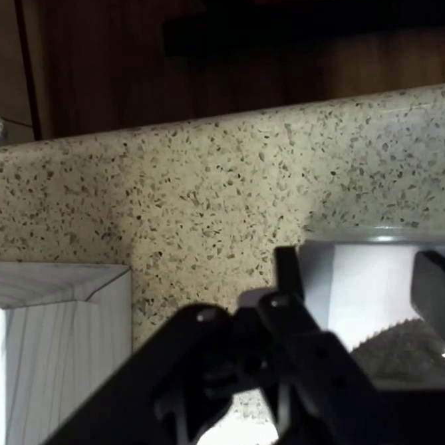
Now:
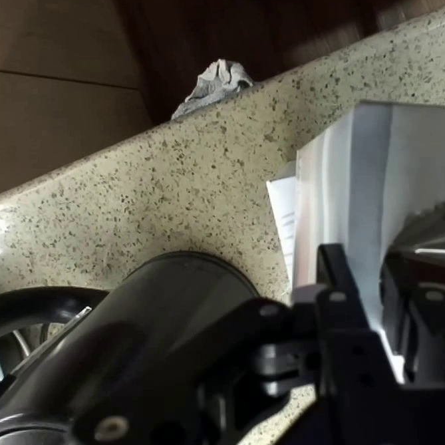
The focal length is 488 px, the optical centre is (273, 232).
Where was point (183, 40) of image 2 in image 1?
[102, 90]
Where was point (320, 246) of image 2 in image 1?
moved
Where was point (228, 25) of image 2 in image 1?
[152, 88]
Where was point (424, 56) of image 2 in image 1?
[161, 172]
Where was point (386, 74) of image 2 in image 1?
[111, 182]
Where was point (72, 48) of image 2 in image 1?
out of view
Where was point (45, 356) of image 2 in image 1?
out of view
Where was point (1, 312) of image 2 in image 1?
out of view
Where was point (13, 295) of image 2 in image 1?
out of view
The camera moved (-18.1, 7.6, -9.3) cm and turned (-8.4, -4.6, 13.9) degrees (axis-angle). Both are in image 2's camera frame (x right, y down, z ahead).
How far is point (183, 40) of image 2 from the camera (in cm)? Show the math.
Match in image 1: (102, 90)
Lens distortion: small
Without the rotation = (102, 90) rotated by (8.4, 4.6, -13.9) degrees = (99, 57)
Disparity in x = 99 − 183 = -84 px
Pixels from centre = 99 − 273 = -174 px
Depth = (focal length × move right − pixels from centre × move ahead) ÷ disparity = (488 × (-18.1) − (-174) × (-9.3)) ÷ (-84) = (-8832.8 − 1618.2) ÷ (-84) = -10451 ÷ (-84) = 124.4 cm
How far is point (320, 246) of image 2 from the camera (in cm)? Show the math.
Match in image 1: it moved, so can't triangulate
Depth ≈ 16.5 cm
